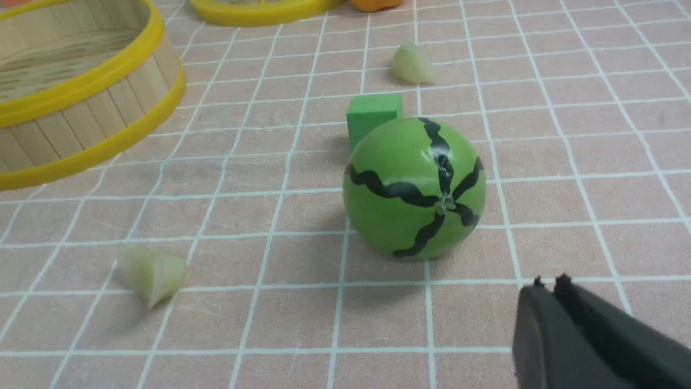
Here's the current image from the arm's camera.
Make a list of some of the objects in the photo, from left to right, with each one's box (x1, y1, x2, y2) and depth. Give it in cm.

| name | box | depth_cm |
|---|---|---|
| yellow round wooden basket | [0, 0, 186, 190] | 36.5 |
| green striped watermelon ball | [343, 117, 486, 260] | 23.2 |
| green block | [347, 94, 403, 151] | 32.9 |

